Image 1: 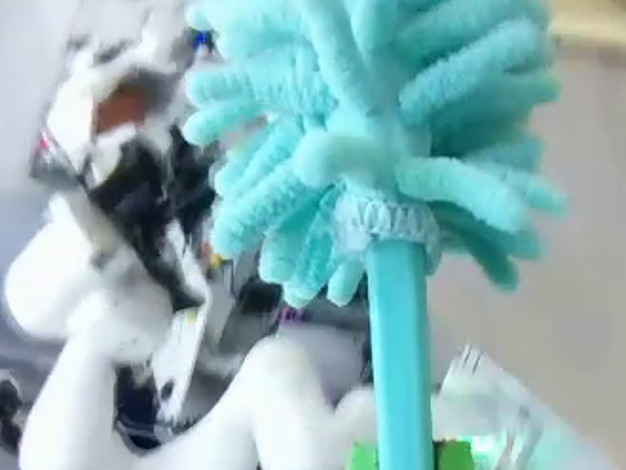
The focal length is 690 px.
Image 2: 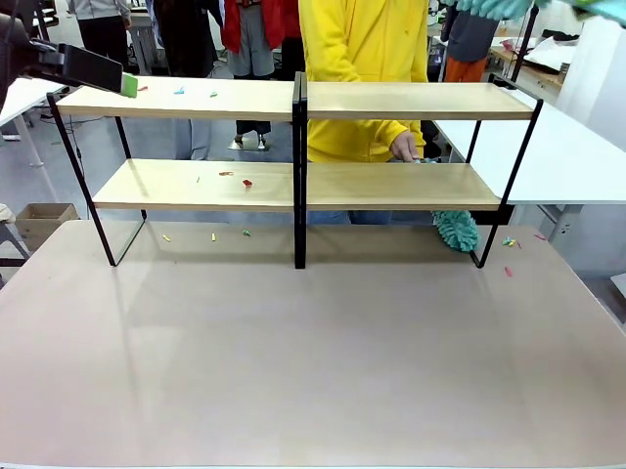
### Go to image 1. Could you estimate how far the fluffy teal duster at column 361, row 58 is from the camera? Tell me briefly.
Roughly 11.3cm from the viewpoint.

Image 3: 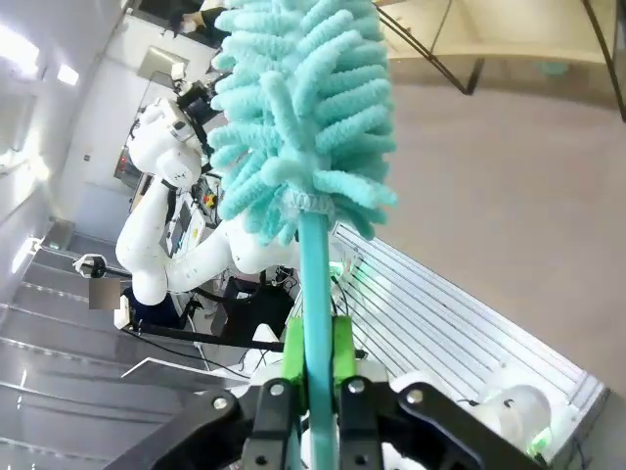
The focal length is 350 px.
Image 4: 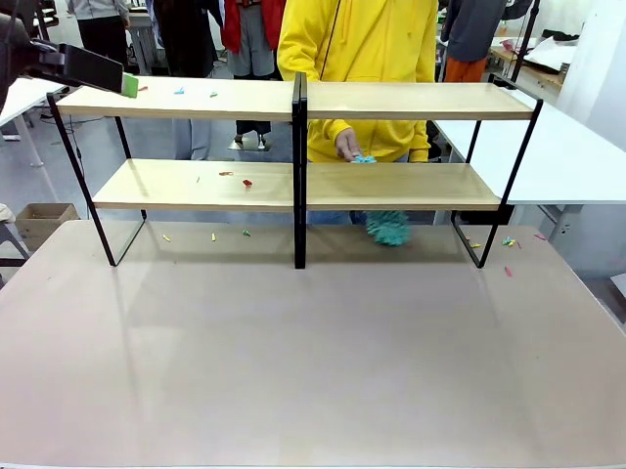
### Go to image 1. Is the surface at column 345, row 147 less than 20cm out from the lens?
yes

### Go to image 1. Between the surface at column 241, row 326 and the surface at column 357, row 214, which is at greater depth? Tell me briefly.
The surface at column 241, row 326 sits farther back.

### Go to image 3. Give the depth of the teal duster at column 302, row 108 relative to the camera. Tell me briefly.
Its depth is about 10.7cm.

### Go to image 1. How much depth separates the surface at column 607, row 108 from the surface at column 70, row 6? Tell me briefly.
It's 505.4cm farther away.

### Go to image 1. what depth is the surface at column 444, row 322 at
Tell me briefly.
It's 99.9cm away.

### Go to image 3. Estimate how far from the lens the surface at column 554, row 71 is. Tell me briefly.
The camera is 55.7cm from the surface at column 554, row 71.

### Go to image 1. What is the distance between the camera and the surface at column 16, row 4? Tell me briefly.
Roughly 564.1cm from the viewpoint.

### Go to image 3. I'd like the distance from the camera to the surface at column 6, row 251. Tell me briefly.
It's 300.6cm away.

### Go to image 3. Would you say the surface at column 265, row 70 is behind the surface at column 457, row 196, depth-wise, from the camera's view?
no

